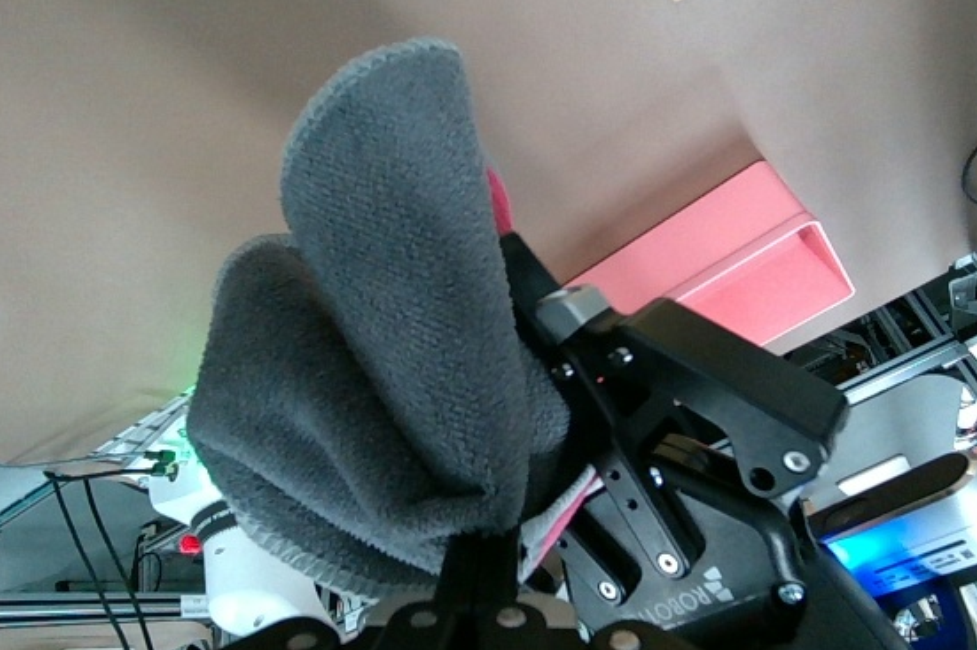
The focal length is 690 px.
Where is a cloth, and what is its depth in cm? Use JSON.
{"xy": [376, 417], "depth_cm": 16.8}
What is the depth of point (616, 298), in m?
0.836
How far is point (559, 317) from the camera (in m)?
0.196
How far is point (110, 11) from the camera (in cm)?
42.5
